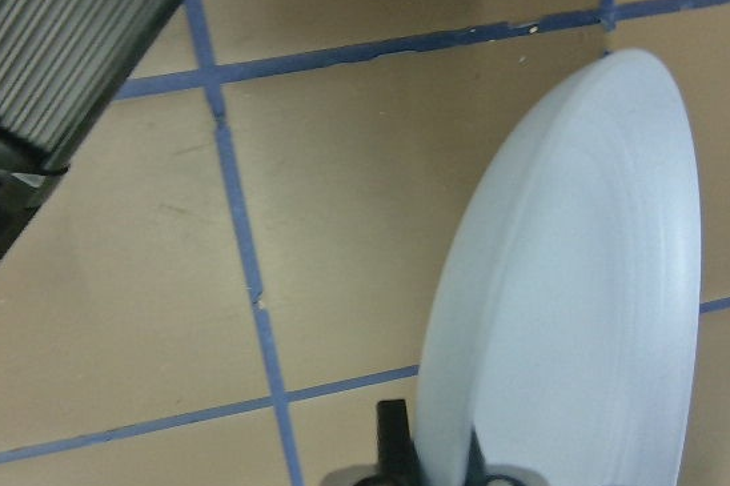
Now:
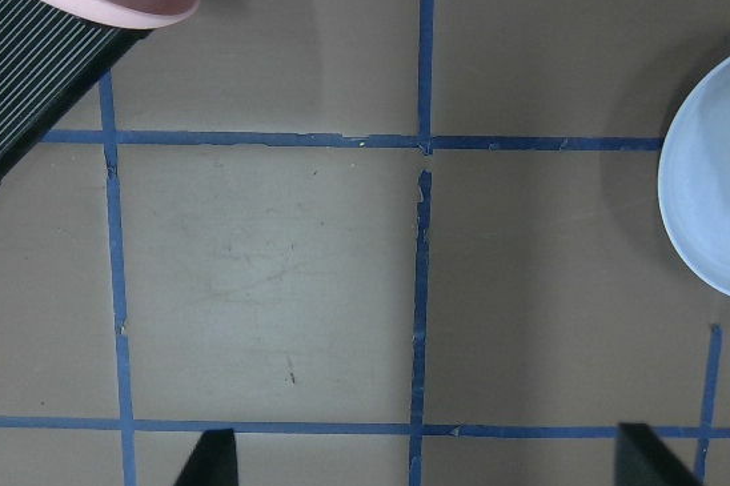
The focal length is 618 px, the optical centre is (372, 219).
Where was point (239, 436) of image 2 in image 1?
[405, 380]
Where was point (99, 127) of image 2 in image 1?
[193, 65]
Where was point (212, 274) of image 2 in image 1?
[361, 221]
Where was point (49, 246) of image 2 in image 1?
[153, 230]
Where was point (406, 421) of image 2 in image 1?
hidden
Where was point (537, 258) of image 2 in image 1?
[723, 131]
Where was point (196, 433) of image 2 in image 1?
[361, 390]
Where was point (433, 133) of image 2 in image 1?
[618, 2]
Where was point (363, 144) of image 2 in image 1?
[534, 30]
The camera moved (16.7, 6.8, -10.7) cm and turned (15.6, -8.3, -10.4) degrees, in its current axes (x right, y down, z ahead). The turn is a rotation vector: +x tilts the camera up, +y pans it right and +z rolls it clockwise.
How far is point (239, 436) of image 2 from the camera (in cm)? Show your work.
In image 1: (405, 380)
Lens distortion: small
Corrected for the turn = (405, 380) rotated by (-15.6, 8.3, 10.4) degrees = (455, 595)
Disparity in x = 455 - 239 = 216 px
Pixels from centre = 455 - 372 = 83 px
Depth = (focal length * move right - pixels from centre * move ahead) / disparity = (618 * 16.7 - 83 * (-10.7)) / 216 = (10320.6 - (-888.1)) / 216 = 11208.7 / 216 = 51.9 cm
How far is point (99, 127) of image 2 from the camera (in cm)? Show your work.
In image 1: (193, 65)
Lens distortion: small
Corrected for the turn = (193, 65) rotated by (-15.6, 8.3, 10.4) degrees = (305, 218)
Disparity in x = 305 - 99 = 206 px
Pixels from centre = 305 - 372 = -67 px
Depth = (focal length * move right - pixels from centre * move ahead) / disparity = (618 * 16.7 - (-67) * (-10.7)) / 206 = (10320.6 - 716.9) / 206 = 9603.7 / 206 = 46.6 cm
